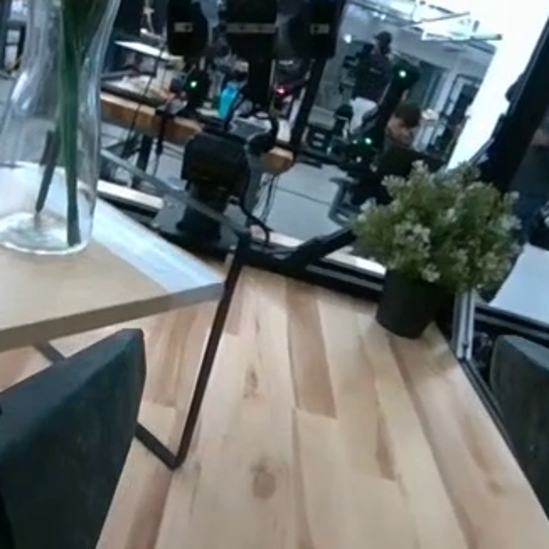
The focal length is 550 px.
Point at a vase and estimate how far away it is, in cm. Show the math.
Pixel: (36, 211)
Edges: (9, 99), (97, 111)
Apparent size = √((97 - 9)² + (111 - 99)²) = 89 px
Actual size ≈ 4.1 cm
Depth = focal length · actual size / apparent size = 550 · 4.1 / 89 = 25.3 cm
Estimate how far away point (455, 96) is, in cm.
428.6
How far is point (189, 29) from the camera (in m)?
0.597
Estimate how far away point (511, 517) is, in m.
0.436
